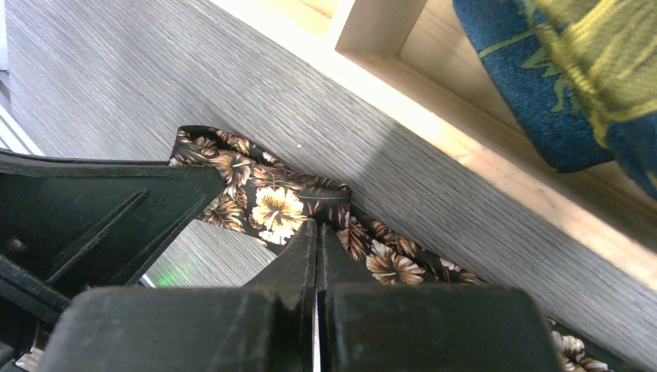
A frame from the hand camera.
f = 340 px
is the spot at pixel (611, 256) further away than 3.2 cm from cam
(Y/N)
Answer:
Y
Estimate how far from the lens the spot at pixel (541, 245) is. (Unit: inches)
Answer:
4.4 in
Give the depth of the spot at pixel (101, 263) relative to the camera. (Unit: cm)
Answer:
13.9 cm
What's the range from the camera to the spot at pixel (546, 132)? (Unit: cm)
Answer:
6.1 cm
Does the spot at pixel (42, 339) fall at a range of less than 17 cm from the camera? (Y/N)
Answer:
Y
